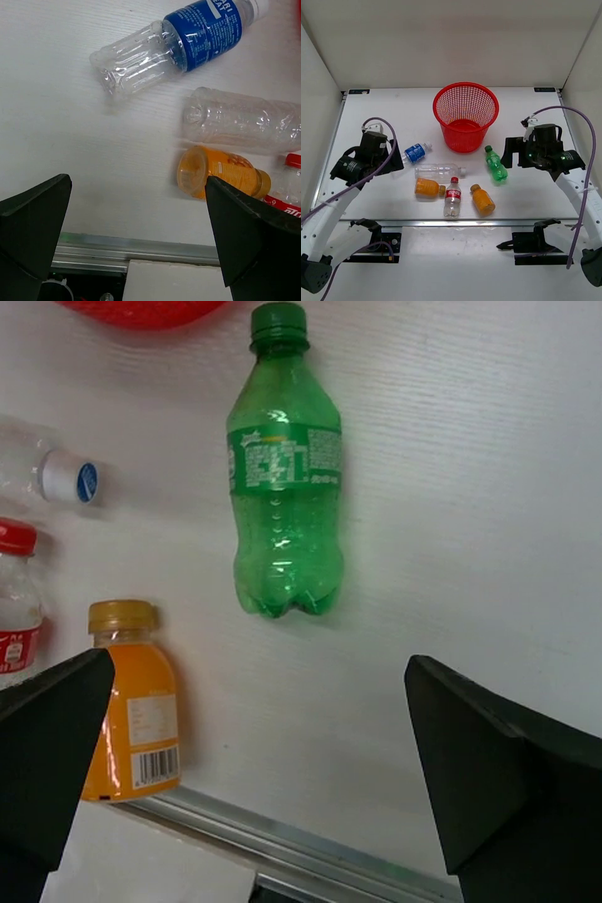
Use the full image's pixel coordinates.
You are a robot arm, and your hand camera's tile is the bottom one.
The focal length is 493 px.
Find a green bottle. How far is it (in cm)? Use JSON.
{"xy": [285, 489], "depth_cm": 24.2}
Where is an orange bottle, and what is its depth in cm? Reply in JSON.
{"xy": [131, 716], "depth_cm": 28.0}
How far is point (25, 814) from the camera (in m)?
0.099
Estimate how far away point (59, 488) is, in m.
0.295
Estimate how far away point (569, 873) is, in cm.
6.9
